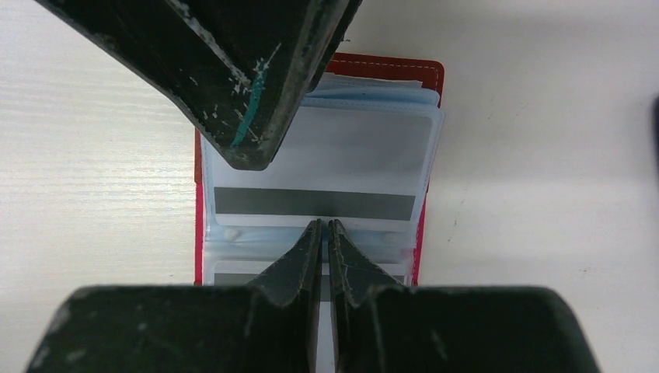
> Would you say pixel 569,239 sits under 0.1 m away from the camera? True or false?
false
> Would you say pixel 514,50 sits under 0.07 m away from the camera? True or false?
false
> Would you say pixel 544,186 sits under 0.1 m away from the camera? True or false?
false
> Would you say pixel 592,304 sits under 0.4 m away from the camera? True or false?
true
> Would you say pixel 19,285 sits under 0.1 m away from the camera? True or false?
false
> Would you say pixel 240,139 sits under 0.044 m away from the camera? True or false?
false
